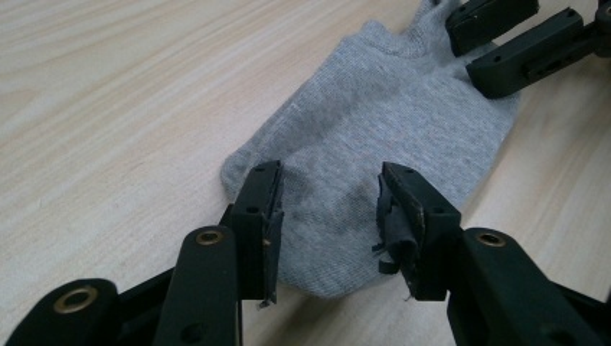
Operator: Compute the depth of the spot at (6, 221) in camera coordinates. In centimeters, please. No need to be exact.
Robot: 11
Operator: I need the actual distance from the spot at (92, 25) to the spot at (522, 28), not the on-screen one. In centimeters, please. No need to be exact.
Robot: 25
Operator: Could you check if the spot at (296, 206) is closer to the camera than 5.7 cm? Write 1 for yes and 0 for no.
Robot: 0
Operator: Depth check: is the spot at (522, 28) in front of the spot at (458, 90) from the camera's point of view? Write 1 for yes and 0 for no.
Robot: 0
